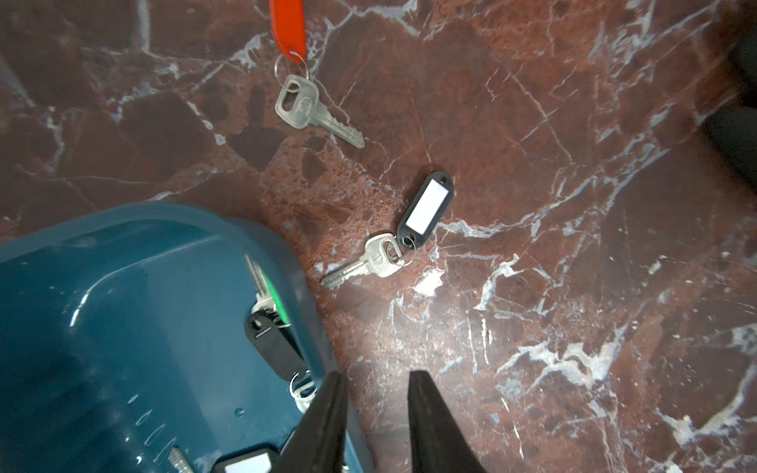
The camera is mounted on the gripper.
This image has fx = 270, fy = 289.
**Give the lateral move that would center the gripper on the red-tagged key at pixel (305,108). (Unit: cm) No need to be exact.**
left: 4

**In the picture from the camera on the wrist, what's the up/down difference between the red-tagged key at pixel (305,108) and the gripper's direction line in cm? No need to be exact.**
up: 8

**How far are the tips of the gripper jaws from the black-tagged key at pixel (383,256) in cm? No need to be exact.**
8

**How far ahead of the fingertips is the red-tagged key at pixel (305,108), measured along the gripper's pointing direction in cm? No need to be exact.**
10

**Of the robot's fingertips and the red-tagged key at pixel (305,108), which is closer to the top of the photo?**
the red-tagged key at pixel (305,108)

